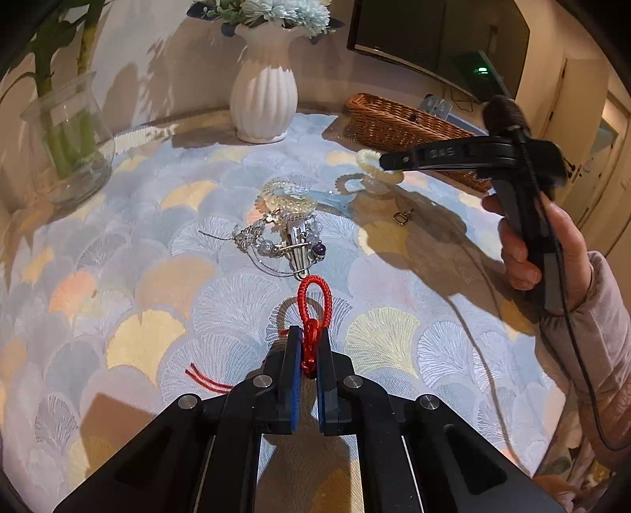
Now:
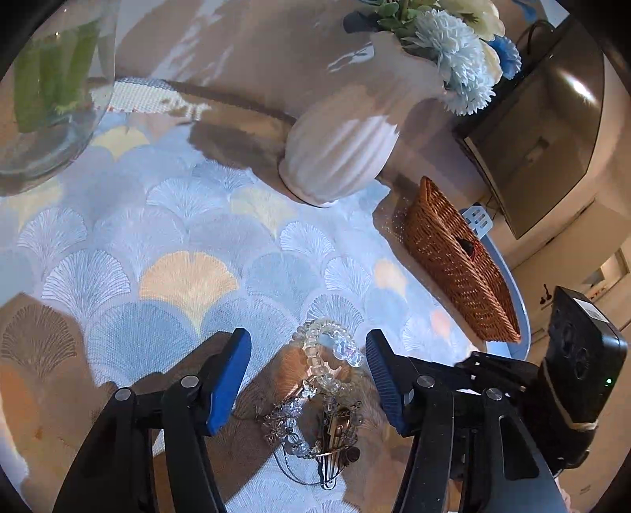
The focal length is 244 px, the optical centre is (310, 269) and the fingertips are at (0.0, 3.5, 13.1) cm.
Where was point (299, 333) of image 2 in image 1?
[262, 194]
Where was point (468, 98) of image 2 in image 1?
[309, 23]
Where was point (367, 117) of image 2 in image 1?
[259, 72]
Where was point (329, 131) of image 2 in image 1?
[244, 94]
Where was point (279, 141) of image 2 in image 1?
[232, 121]
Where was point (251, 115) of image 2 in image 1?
[206, 116]
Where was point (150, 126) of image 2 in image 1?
[145, 150]
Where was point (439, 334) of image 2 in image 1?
[415, 185]
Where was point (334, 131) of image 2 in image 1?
[246, 92]
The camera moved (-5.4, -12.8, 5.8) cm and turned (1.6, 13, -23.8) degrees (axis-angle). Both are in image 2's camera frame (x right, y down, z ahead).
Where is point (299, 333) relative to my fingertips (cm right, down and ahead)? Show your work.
In image 1: (262, 194)
Lens distortion: small
Corrected for the turn = (262, 194) rotated by (-1.6, -13, 23.8) degrees = (239, 172)
Shift in y = 172 - 333 = -161 px
Pixels from centre = 172 - 269 = -97 px
Depth = (focal length * move down - pixels from centre * move ahead) / shift = (244 * (-12.8) - (-97) * 5.8) / (-161) = (-3123.2 - (-562.6)) / (-161) = -2560.6 / (-161) = 15.9 cm
Right of the camera = (x - centre x) * depth / focal length = (299 - 310) * 15.9 / 244 = -0.7 cm
Down from the camera = (y - centre y) * depth / focal length = (333 - 269) * 15.9 / 244 = 4.2 cm
Offset = (right, down, depth) - fingertips = (-0.7, 4.2, 15.9) - (0.0, 3.5, 13.1) = (-0.7, 0.7, 2.8) cm
Would closing now pinch that exact spot? no
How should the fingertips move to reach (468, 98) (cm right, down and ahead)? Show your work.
In image 1: (309, 23)
Lens distortion: large, but it has little effect on this depth
Corrected for the turn = (309, 23) rotated by (-1.6, -13, 23.8) degrees = (350, 49)
Shift in x = 350 - 468 = -118 px
Pixels from centre = 350 - 310 = 40 px
Depth = (focal length * move right - pixels from centre * move ahead) / shift = (244 * (-5.4) - 40 * 5.8) / (-118) = (-1317.6 - 232) / (-118) = -1549.6 / (-118) = 13.1 cm
Right of the camera ≈ 13.0 cm
Down from the camera ≈ -14.1 cm
Offset = (right, down, depth) - fingertips = (13.0, -14.1, 13.1) - (0.0, 3.5, 13.1) = (13.0, -17.6, 0.0) cm
Would closing now pinch that exact spot? no
